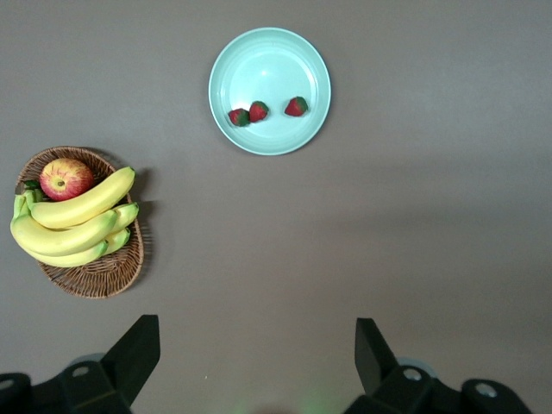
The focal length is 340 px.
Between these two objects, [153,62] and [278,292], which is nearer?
[153,62]

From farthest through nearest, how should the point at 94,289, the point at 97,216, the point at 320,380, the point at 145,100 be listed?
the point at 320,380
the point at 94,289
the point at 145,100
the point at 97,216

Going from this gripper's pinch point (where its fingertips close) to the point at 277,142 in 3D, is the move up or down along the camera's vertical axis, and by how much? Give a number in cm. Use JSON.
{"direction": "up", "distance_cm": 17.8}

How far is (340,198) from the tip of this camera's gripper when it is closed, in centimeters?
46.0

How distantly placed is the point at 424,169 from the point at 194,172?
0.41 metres

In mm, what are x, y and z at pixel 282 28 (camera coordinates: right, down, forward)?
(6, -297, 542)

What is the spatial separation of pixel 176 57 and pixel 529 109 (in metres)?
0.60

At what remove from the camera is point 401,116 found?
1.865ft

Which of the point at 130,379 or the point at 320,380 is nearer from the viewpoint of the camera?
the point at 130,379

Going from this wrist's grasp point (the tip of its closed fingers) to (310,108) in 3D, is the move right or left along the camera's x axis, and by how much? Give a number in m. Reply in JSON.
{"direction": "right", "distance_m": 0.063}

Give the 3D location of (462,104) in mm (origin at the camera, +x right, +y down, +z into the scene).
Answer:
(312, -180, 562)

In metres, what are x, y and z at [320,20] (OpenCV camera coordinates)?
(0.068, -0.309, 0.539)

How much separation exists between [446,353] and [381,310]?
0.17 meters

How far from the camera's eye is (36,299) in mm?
656

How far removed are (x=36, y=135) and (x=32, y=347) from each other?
16.93 inches

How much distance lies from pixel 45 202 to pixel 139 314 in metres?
0.27

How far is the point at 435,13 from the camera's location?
0.53m

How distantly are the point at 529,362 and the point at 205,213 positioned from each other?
0.70 meters

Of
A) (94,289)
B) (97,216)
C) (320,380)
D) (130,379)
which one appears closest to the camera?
(130,379)

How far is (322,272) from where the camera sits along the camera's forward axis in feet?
2.07

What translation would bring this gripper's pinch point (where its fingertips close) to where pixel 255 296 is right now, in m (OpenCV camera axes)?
(-0.034, 0.103, 0.480)

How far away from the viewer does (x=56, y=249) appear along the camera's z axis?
51.7 centimetres

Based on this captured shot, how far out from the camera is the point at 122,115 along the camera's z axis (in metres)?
0.57

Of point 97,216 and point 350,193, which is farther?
point 350,193

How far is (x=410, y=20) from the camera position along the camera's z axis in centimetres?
53.6

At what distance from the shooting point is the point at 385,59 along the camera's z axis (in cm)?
54.9

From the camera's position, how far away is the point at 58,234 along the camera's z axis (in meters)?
0.52
